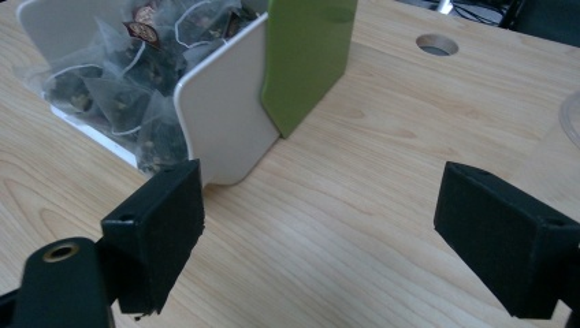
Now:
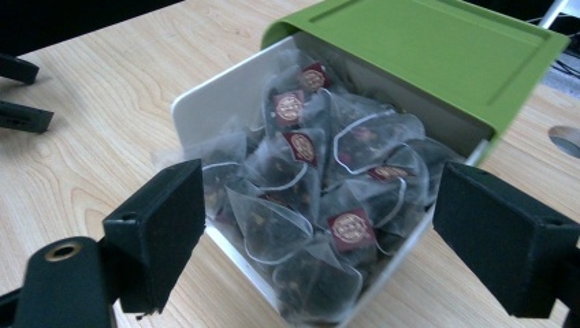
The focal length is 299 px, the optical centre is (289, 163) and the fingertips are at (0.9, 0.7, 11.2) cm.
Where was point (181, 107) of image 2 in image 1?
[28, 12]
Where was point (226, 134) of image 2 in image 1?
[90, 46]
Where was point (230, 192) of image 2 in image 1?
[85, 80]
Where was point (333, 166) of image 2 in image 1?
[177, 48]
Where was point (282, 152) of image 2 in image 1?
[128, 40]
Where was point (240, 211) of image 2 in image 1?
[99, 97]
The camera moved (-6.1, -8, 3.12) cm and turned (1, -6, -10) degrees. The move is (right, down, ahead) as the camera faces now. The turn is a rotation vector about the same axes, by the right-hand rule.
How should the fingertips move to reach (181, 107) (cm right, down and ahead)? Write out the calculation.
Same point in image 1: (28, 12)
Lens distortion: small
With the camera's turn undone = (28, 12) rotated by (-1, 6, 10) degrees = (107, -7)
Shift in y = -7 − 107 = -114 px
Pixels from centre = -7 − 163 = -170 px
Depth = (focal length × move down − pixels from centre × move ahead) ÷ shift = (299 × (-8) − (-170) × 3.12) ÷ (-114) = (-2392 − (-530.4)) ÷ (-114) = -1861.6 ÷ (-114) = 16.3 cm
Right of the camera = (x − centre x) × depth ÷ focal length = (181 − 289) × 16.3 ÷ 299 = -5.9 cm
Down from the camera = (y − centre y) × depth ÷ focal length = (107 − 163) × 16.3 ÷ 299 = -3.1 cm
Offset = (right, down, depth) − fingertips = (-5.9, -3.1, 16.3) − (0.9, 0.7, 11.2) = (-6.8, -3.8, 5.1) cm
If I closed now, would that point be between the fingertips? no
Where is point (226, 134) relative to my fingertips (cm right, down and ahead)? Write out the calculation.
Same point in image 1: (90, 46)
Lens distortion: small
With the camera's turn undone = (90, 46) rotated by (-1, 6, 10) degrees = (154, 30)
Shift in y = 30 − 134 = -104 px
Pixels from centre = 30 − 163 = -133 px
Depth = (focal length × move down − pixels from centre × move ahead) ÷ shift = (299 × (-8) − (-133) × 3.12) ÷ (-104) = (-2392 − (-414.96)) ÷ (-104) = -1977.04 ÷ (-104) = 19.0 cm
Right of the camera = (x − centre x) × depth ÷ focal length = (226 − 289) × 19.0 ÷ 299 = -4.0 cm
Down from the camera = (y − centre y) × depth ÷ focal length = (134 − 163) × 19.0 ÷ 299 = -1.8 cm
Offset = (right, down, depth) − fingertips = (-4.0, -1.8, 19.0) − (0.9, 0.7, 11.2) = (-4.9, -2.5, 7.8) cm
If I closed now, would that point be between the fingertips? no
